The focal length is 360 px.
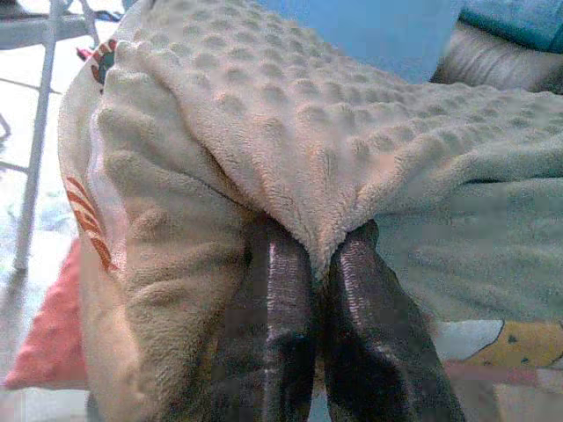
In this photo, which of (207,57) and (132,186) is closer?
(132,186)

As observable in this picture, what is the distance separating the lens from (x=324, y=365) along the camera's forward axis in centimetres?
7.0

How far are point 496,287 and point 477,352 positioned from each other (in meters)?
0.024

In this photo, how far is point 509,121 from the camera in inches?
6.75

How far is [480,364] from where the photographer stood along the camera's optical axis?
0.125 m

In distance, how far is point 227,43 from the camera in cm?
15.7

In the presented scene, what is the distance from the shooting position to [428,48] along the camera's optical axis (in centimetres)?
38.9

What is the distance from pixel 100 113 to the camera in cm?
10.9

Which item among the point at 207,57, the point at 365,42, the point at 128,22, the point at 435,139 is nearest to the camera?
the point at 435,139

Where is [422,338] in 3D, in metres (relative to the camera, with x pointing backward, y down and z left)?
(-0.061, 0.021, -0.023)

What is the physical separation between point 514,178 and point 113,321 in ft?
0.432

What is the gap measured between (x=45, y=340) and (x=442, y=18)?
1.447ft

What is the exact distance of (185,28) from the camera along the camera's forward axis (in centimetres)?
16.2

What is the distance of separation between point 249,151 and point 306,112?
1.30 inches

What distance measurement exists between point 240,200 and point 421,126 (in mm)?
76

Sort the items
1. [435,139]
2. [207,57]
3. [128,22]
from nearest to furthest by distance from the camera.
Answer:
1. [435,139]
2. [207,57]
3. [128,22]

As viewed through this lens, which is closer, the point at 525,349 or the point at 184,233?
the point at 184,233

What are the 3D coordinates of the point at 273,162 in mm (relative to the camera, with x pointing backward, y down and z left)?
(-90, -13, 3)

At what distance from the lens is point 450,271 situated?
0.113m

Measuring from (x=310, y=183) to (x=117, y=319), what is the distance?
0.054 m

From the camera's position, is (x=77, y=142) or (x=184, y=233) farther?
(x=77, y=142)

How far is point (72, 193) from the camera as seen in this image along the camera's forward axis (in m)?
0.118

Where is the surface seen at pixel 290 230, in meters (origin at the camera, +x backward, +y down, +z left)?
(-0.076, 0.004, -0.001)
